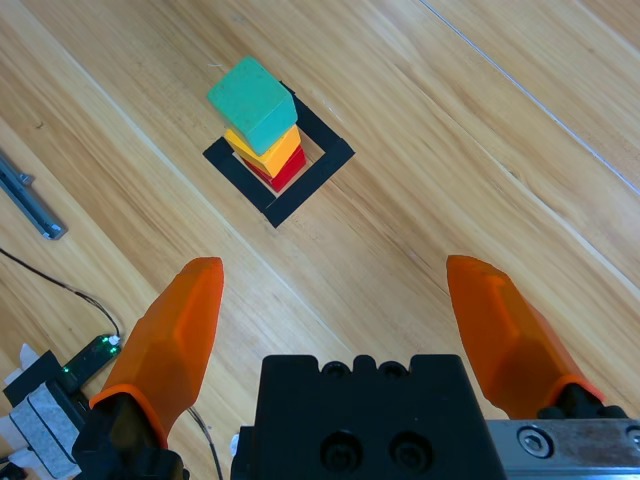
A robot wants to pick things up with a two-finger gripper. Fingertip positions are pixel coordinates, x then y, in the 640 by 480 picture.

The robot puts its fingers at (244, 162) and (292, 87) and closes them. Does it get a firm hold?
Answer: Yes

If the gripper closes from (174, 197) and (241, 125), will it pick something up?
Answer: No

